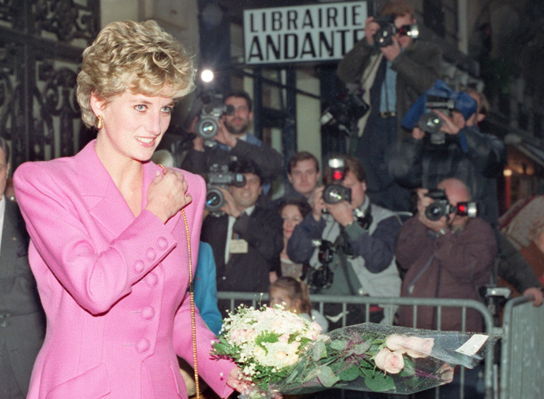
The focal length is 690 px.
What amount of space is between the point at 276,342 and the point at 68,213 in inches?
24.2

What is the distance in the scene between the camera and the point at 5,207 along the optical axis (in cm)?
345

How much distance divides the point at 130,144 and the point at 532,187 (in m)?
4.81

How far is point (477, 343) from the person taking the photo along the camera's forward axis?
1623 millimetres

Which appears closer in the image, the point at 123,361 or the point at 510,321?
the point at 123,361

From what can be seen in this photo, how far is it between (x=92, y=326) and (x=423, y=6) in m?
5.40

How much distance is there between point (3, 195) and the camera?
349cm

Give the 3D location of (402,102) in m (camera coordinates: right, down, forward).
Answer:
(1.01, -0.75, 5.32)

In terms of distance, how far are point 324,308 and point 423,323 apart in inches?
24.3

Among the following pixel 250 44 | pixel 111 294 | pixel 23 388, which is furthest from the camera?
pixel 250 44

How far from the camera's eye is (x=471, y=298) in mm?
4336

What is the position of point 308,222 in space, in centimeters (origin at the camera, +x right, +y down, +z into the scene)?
(25, 16, 468)

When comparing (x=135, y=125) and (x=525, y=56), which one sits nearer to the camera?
(x=135, y=125)

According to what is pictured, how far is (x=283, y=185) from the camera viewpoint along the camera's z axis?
5914 millimetres

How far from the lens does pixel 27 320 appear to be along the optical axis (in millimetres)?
3383

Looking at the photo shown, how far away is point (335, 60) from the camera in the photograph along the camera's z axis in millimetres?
5582

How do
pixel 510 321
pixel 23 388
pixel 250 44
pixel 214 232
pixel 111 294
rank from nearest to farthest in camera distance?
pixel 111 294, pixel 23 388, pixel 510 321, pixel 214 232, pixel 250 44

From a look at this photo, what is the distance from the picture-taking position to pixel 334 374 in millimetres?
1712

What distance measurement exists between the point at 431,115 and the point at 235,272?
1.79 meters

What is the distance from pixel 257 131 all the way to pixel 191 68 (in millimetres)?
4395

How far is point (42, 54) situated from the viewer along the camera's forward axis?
18.3ft

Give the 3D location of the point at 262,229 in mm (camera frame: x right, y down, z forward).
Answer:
(-67, 205, 4625)

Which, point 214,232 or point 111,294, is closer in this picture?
point 111,294
